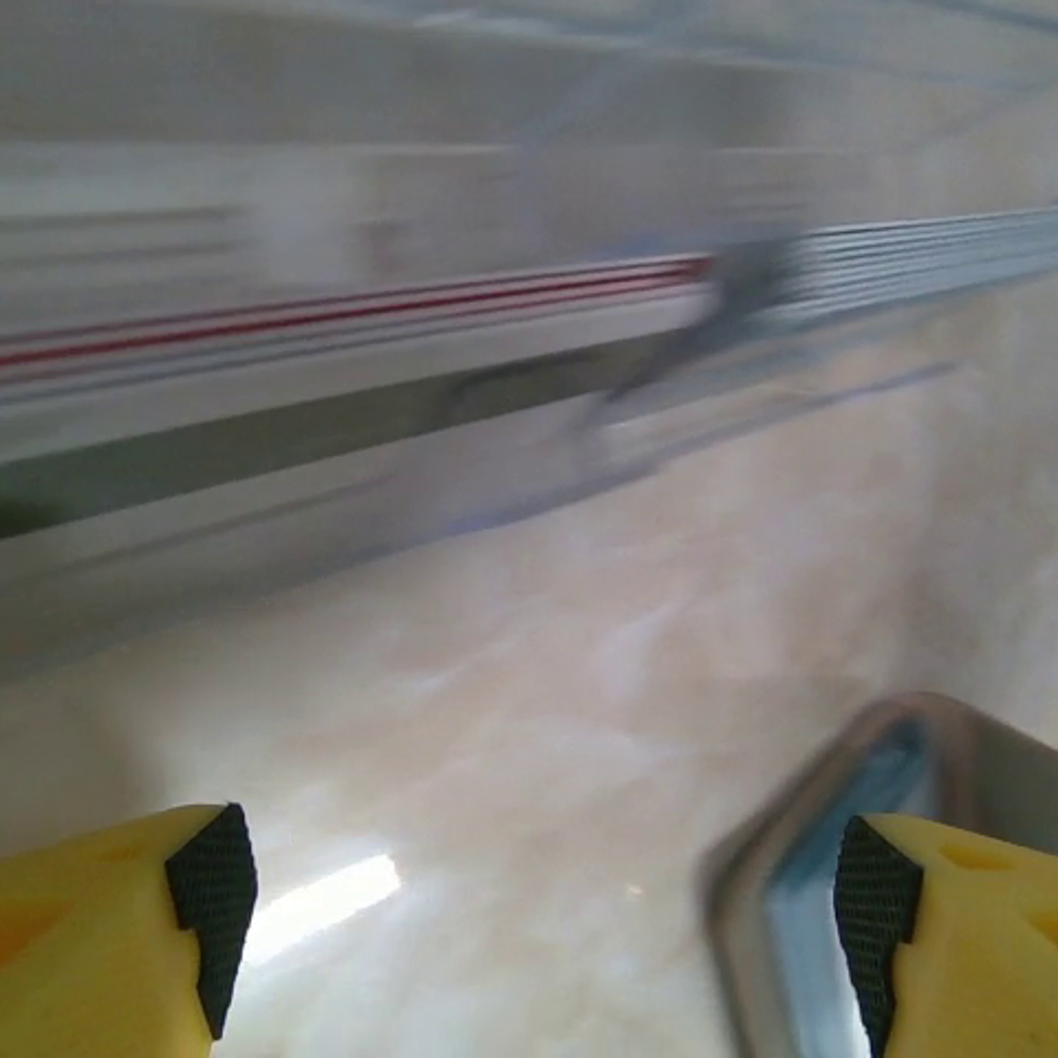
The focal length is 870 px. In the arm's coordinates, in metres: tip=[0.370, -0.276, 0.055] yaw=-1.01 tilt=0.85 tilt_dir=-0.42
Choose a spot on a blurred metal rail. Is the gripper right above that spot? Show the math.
Blurred metal rail: pixel (289, 331)
Going straight down, the gripper lands at: (367, 779)
Error right in the image ≈ -0.038 m
Error up in the image ≈ 0.048 m
Image right, in the arm's axes = (cos(yaw), sin(yaw)) = (cos(-1.01), sin(-1.01)) = (0.532, -0.847)
Image up, in the arm's axes = (-sin(yaw), cos(yaw)) = (0.847, 0.532)
Move = error right × image right + error up × image up = -0.038 × (0.532, -0.847) + 0.048 × (0.847, 0.532) = (0.020, 0.058) m
Goal = tip + move = (0.370, -0.276) + (0.020, 0.058) = (0.390, -0.218) m
Distance to move = √(0.020² + 0.058²) = 0.061 m
Lined up (within 0.02 m)? 0.061 ≥ 0.02, so no
